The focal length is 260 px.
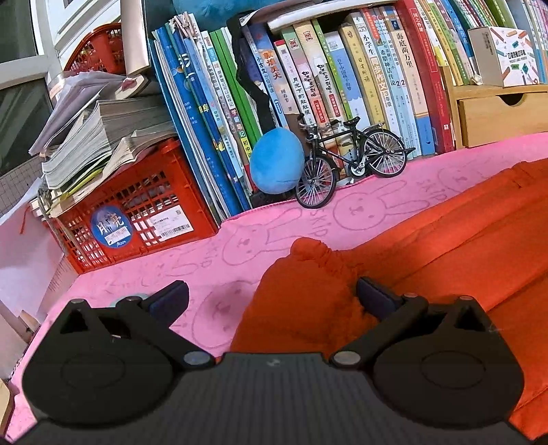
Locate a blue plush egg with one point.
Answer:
[275,161]

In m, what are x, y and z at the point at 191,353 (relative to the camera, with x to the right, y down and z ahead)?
(-0.023, 0.037, 0.062)

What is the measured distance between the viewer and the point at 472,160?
0.250m

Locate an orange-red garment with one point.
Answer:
(445, 246)

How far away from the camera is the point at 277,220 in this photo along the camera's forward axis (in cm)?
30.8

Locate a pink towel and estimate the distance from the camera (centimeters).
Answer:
[239,246], 28.9 centimeters

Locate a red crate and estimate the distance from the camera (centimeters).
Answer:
(137, 212), 34.3 centimeters

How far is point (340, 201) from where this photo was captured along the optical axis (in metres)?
0.292

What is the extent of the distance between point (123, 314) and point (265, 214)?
0.256 meters

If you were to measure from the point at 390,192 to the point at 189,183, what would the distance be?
24.5 cm

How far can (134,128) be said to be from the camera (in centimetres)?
27.0

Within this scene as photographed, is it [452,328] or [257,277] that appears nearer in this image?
[452,328]

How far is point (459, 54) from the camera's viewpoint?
256 mm

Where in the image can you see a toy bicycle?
(349,161)

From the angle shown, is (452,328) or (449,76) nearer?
(452,328)

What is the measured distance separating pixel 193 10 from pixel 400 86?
29.7 cm

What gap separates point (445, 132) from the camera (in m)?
0.274

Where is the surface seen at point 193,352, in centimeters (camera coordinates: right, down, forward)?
(-2.2, 3.7, 6.2)

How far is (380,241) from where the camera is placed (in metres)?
0.153

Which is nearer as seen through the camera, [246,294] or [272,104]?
[246,294]

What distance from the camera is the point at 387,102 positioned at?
11.83 inches

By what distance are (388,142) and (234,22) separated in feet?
0.835
